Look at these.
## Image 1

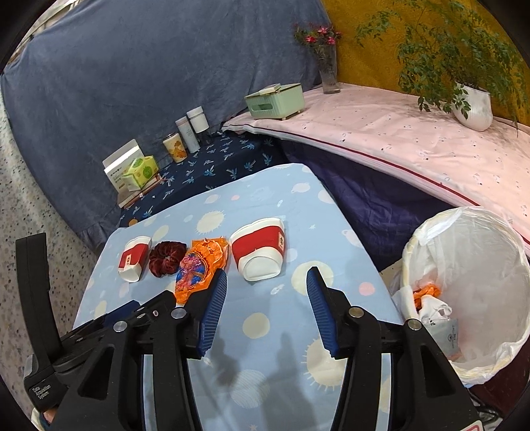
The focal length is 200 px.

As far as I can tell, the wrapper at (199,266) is 309 mm from the camera.
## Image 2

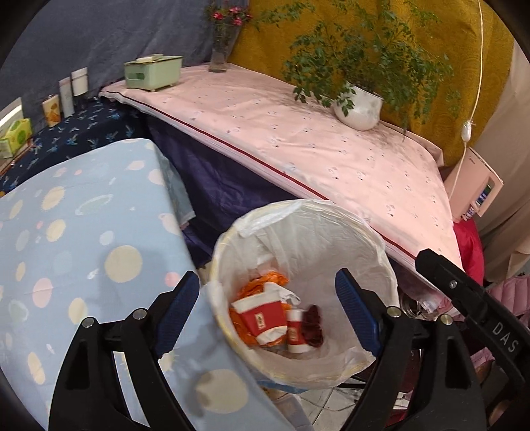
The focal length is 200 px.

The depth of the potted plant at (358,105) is 502 mm.
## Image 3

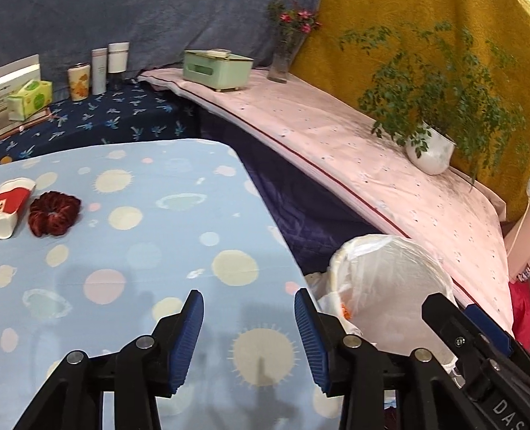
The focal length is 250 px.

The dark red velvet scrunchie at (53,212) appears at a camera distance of 248 mm.
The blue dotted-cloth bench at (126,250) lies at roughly 254 mm from the camera.
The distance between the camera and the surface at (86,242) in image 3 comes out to 244 mm.
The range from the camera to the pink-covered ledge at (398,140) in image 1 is 361 mm.
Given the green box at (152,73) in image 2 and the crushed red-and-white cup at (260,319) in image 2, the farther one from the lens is the green box.
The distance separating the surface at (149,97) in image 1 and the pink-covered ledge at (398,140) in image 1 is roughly 985 mm.
